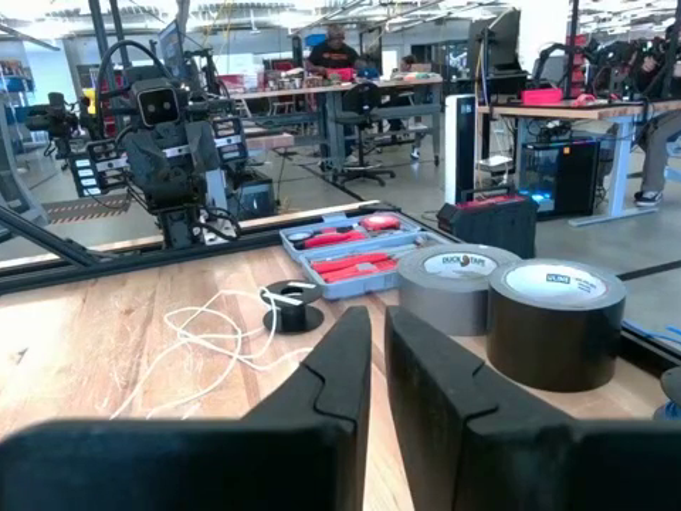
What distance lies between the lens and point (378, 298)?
1.793 feet

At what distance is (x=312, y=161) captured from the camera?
17.937ft

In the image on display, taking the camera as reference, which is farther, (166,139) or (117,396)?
(166,139)

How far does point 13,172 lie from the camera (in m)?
2.431

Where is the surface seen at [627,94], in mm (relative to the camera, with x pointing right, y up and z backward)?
(2015, 1130, -3178)

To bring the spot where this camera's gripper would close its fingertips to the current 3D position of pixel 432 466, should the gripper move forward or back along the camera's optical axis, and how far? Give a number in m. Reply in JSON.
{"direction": "back", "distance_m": 0.035}

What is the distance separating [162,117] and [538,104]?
3525mm

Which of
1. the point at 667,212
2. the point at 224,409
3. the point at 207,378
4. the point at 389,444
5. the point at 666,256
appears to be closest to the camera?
the point at 389,444

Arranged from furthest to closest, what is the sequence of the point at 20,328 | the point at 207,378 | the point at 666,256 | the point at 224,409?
the point at 666,256, the point at 20,328, the point at 207,378, the point at 224,409

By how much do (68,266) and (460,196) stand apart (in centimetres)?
233.3

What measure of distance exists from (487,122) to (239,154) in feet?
12.468

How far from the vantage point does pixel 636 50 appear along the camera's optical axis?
319.3 cm

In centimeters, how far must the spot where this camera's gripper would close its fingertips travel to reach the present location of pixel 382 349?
34.2

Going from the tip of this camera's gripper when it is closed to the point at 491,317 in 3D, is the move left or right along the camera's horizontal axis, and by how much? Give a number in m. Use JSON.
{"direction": "right", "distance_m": 0.123}

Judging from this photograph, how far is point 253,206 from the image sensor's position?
291.1cm

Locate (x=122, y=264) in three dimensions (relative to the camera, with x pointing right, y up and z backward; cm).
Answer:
(-34.3, -1.4, -70.9)

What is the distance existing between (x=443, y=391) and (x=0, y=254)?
2960mm

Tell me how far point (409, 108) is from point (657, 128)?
98.05 inches

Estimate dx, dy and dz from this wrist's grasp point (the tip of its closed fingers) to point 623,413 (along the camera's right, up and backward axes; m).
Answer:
(0.198, -0.098, -0.225)

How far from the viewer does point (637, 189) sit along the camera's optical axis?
11.858 ft

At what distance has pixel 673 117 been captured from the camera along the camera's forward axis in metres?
3.196

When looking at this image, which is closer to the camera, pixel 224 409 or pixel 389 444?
pixel 389 444

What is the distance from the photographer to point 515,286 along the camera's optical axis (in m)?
0.403

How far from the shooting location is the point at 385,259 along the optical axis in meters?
0.618

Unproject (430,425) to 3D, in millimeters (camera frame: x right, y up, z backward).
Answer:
(15, -28, -74)

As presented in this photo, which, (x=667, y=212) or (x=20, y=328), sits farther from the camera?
(x=667, y=212)

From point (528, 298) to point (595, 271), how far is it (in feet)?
0.297
